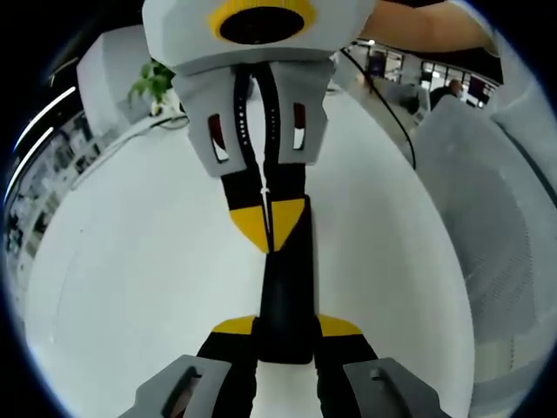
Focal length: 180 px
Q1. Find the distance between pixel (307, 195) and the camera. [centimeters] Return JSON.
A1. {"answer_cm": 20.1}

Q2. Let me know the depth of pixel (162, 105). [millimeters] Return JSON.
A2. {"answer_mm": 486}

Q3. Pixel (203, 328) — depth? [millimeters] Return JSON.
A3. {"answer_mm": 118}

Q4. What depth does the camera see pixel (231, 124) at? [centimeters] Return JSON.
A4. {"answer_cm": 8.0}

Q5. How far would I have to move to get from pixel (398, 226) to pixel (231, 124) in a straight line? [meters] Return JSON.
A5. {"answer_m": 0.181}

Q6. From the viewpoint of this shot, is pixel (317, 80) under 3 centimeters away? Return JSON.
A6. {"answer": false}

